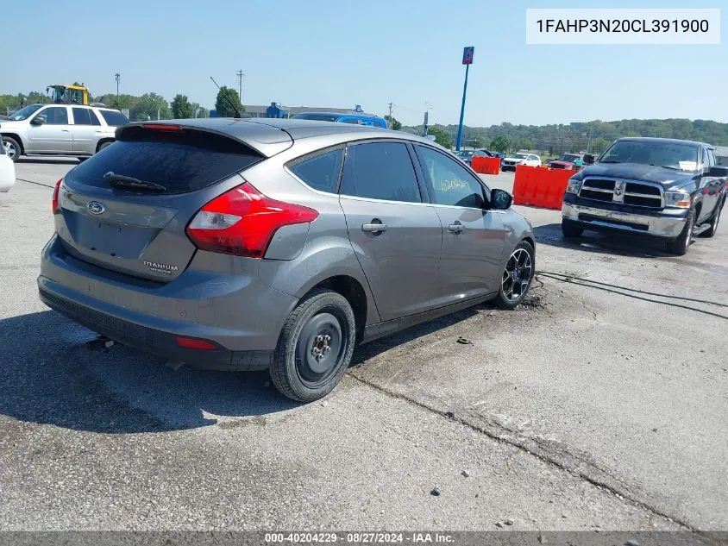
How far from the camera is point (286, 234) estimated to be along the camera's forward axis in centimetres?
340

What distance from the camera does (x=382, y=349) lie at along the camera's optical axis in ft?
16.1

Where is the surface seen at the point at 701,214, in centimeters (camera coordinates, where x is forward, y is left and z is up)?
(1129, -609, 106)

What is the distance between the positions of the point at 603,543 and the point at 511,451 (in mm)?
784

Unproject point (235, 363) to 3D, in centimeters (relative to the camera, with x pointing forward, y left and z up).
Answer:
(338, 70, -49)

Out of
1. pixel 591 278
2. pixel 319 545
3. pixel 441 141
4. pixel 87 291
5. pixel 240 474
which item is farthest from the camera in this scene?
pixel 441 141

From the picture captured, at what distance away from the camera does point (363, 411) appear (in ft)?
12.5

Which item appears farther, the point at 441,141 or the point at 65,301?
the point at 441,141

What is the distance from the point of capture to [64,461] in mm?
3030

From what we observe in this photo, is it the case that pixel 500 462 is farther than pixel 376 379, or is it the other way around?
pixel 376 379

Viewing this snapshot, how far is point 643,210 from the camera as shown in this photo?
10.0 metres

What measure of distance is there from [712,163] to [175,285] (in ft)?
37.8

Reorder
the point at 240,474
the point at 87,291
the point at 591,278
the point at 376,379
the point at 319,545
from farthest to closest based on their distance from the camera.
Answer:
the point at 591,278
the point at 376,379
the point at 87,291
the point at 240,474
the point at 319,545

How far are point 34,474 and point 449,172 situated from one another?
11.7 ft

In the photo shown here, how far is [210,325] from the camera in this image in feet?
10.7

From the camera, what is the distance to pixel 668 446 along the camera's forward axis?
361 centimetres

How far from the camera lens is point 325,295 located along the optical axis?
147 inches

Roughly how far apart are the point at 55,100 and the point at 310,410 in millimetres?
34145

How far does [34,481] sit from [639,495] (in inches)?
113

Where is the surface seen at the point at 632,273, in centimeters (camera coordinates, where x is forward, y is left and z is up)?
(861, -370, 0)

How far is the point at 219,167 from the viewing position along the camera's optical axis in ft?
11.3

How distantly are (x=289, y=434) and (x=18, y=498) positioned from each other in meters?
1.33

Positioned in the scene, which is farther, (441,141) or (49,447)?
(441,141)
